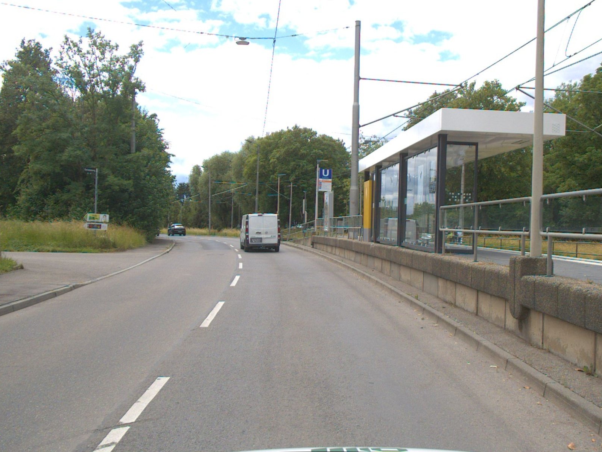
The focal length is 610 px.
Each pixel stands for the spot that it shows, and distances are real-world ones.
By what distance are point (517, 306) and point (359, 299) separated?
5287 mm

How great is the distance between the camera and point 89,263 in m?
21.7

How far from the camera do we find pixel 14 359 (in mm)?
7250

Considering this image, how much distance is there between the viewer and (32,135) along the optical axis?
37.6 metres

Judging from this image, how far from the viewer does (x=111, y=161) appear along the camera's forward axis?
39028mm

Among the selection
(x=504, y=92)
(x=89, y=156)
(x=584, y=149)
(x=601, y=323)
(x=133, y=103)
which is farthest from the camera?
(x=504, y=92)

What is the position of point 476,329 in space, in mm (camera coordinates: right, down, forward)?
(2380, 1336, 8129)

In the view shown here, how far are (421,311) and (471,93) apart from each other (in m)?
43.5

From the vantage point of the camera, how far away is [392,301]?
12.1 m

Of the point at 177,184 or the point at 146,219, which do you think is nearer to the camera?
the point at 146,219

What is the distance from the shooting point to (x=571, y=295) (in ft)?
19.6

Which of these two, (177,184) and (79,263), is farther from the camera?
(177,184)

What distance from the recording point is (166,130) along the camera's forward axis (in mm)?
49783

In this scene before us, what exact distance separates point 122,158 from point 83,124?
2.92 metres

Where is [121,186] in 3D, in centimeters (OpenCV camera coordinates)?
(-1079, -228, 3709)

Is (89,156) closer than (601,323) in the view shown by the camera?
No

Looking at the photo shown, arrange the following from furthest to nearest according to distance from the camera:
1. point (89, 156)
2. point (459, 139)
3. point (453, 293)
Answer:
point (89, 156) > point (459, 139) > point (453, 293)

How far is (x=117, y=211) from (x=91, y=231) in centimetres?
975

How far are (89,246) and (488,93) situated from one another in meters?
34.3

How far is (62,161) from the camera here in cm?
3587

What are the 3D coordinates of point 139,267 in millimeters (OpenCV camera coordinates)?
(-5620, 1364, 21474)

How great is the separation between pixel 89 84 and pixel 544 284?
36379mm

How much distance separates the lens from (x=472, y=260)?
33.5ft
